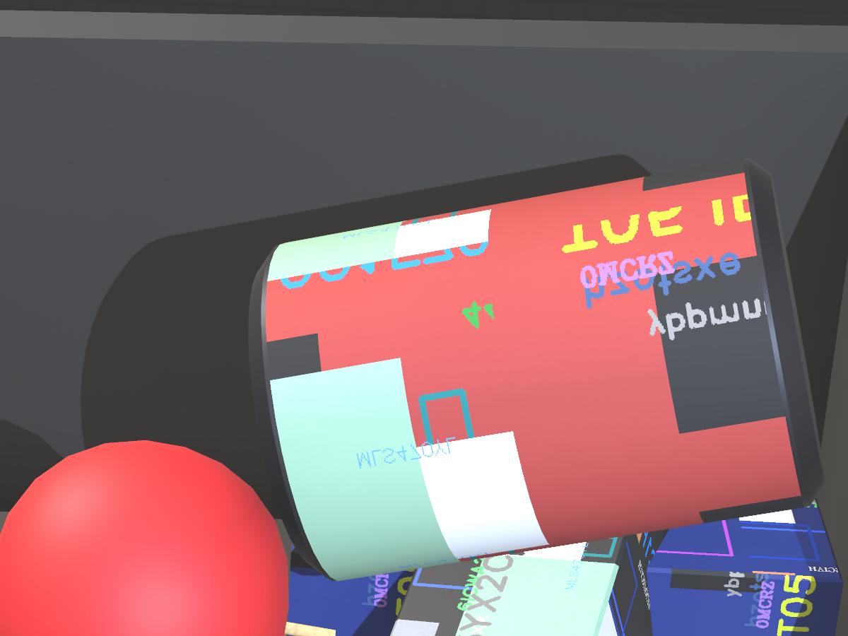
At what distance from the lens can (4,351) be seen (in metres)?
0.65

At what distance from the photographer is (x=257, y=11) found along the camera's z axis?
2.57 metres

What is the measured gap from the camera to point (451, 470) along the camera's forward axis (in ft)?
1.55

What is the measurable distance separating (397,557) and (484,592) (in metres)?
0.03

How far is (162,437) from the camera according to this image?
0.67 metres

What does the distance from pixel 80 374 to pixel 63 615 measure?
8.55 inches

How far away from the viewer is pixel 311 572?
529mm

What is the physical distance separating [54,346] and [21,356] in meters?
0.01

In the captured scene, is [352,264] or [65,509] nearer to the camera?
[65,509]

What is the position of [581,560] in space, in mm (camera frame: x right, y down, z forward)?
(34, 52, 511)

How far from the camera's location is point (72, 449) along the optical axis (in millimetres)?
670

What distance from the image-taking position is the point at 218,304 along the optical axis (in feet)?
2.07

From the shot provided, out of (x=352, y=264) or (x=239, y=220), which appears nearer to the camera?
(x=352, y=264)

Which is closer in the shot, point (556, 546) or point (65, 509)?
point (65, 509)

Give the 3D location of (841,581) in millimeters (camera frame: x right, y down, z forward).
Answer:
(94, 59, 530)

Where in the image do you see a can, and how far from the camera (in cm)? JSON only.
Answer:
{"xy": [534, 374], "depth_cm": 46.5}

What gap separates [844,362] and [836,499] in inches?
1.46

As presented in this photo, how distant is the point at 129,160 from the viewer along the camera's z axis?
601 mm
